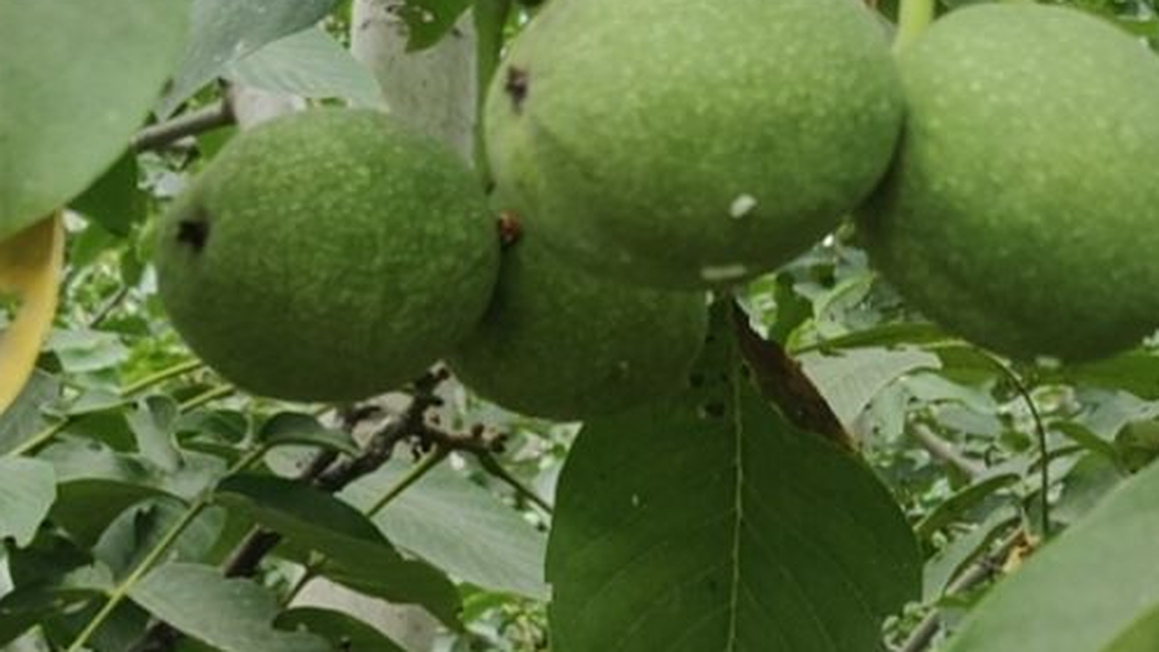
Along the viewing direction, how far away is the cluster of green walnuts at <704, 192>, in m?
0.469 m
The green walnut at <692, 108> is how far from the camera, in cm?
46.4 cm
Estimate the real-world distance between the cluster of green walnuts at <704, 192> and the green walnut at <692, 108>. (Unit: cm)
1.1 cm
